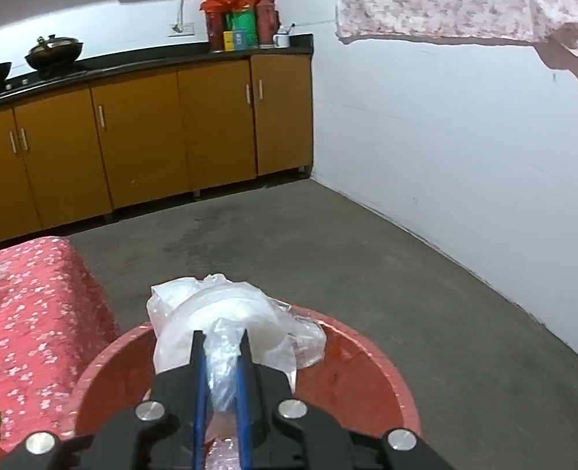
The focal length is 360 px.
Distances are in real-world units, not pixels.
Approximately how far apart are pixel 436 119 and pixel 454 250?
52.0 centimetres

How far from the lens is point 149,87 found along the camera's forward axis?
1.47m

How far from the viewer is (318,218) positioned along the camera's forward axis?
66.25 inches

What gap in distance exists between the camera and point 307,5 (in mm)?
1689

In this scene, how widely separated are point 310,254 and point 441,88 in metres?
0.84

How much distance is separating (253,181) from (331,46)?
0.90m

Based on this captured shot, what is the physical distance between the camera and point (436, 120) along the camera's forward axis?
1260mm

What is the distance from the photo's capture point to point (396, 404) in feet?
0.84

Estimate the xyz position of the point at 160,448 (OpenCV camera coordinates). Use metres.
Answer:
(-0.026, 0.046, 0.062)

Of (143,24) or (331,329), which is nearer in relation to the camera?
(331,329)

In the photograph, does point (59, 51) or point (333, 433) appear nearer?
point (333, 433)

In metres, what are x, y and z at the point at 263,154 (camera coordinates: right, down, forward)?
(-0.134, -0.444, 1.930)

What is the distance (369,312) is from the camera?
3.620 ft

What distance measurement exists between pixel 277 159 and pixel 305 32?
77.1 centimetres

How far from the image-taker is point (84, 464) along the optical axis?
5.4 cm

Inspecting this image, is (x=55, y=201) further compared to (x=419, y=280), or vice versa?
(x=55, y=201)

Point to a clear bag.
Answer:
[222, 317]

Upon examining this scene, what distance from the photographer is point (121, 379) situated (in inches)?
11.02
